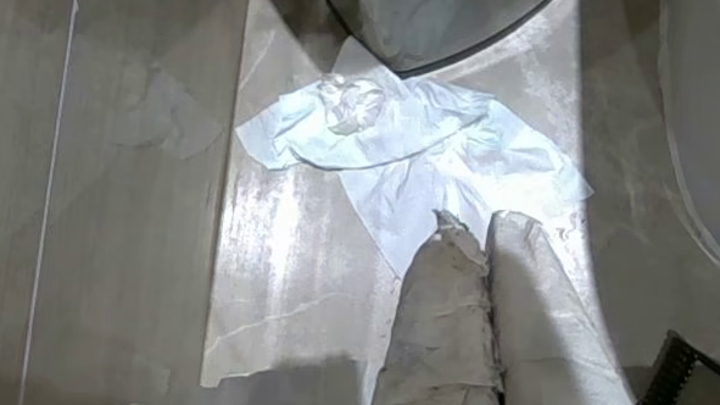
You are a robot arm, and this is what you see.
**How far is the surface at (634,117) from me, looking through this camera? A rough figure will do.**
roughly 64 centimetres

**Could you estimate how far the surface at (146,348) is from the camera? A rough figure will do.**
roughly 50 centimetres

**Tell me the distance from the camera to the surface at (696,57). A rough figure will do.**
roughly 60 centimetres

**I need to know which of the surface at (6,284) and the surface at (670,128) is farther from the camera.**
the surface at (670,128)

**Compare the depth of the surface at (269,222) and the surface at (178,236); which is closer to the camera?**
the surface at (178,236)

